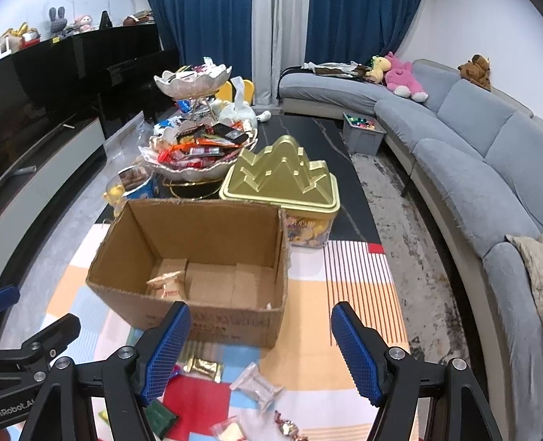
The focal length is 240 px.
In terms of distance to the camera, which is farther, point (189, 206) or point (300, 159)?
point (300, 159)

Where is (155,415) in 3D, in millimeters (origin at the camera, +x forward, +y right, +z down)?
(216, -158, 265)

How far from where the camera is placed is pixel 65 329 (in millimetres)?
98

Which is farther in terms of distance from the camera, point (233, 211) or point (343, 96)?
point (343, 96)

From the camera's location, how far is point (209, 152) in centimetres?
49.2

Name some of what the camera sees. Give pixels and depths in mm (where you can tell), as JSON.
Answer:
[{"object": "gold candy", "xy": [204, 367], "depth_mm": 277}, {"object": "twisted foil sweet", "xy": [289, 428], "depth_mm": 219}, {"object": "clear wrapper", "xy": [258, 385]}, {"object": "box", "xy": [196, 267], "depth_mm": 407}]

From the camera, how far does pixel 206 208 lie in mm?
320

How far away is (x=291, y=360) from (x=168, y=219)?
279 mm

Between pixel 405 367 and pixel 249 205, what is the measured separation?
0.27 m

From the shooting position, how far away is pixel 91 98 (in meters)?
1.20

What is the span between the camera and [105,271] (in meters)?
0.25

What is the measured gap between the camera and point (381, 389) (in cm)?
5.9

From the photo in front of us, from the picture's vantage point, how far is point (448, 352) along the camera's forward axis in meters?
0.63

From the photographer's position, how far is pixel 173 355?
87 mm

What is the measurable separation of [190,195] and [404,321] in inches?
33.16

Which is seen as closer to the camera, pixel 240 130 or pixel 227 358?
pixel 227 358

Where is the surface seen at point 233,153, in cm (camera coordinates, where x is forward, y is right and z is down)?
(51.4, -8.2, -15.1)

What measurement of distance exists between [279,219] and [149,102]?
1.96 metres
